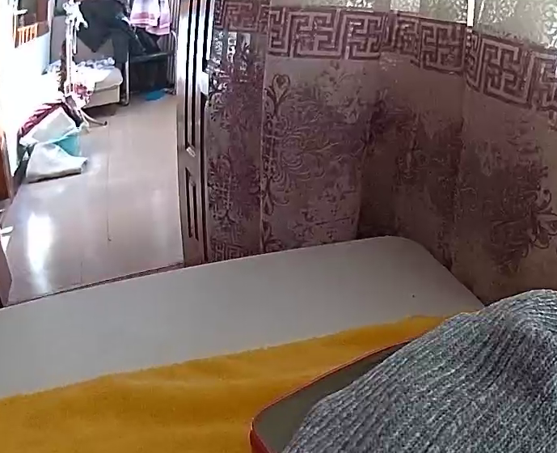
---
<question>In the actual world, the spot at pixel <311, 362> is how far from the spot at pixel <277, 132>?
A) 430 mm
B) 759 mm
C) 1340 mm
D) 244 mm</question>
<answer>D) 244 mm</answer>
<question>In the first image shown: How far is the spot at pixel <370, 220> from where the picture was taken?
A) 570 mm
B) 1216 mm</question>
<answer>A) 570 mm</answer>
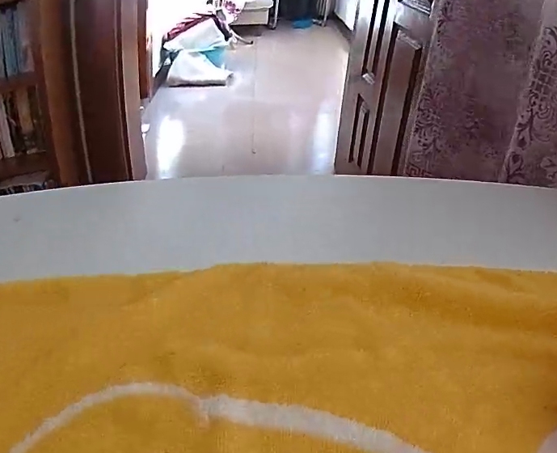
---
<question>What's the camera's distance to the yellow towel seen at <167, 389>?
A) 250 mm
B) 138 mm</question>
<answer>A) 250 mm</answer>
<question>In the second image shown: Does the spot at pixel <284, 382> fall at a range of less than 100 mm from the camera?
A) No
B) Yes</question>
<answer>A) No</answer>
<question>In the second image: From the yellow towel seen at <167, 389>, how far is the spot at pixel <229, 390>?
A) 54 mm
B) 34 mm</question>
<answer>B) 34 mm</answer>
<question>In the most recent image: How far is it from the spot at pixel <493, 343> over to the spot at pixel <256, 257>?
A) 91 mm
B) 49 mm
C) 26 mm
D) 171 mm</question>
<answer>D) 171 mm</answer>
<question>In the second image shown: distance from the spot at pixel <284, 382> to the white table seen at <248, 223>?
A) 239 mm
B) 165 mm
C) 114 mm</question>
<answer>B) 165 mm</answer>
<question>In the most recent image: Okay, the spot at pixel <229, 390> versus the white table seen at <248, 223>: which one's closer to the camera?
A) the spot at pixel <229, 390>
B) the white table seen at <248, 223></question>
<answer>A) the spot at pixel <229, 390></answer>
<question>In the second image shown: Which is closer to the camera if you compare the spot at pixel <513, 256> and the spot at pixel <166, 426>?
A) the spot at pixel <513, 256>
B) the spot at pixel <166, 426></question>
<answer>B) the spot at pixel <166, 426></answer>
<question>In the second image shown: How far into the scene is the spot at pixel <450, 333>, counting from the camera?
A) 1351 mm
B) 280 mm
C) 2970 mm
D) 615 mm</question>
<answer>B) 280 mm</answer>
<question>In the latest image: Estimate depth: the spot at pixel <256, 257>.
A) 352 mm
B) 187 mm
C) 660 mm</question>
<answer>A) 352 mm</answer>
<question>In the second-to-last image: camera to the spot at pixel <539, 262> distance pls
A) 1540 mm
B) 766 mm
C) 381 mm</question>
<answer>C) 381 mm</answer>
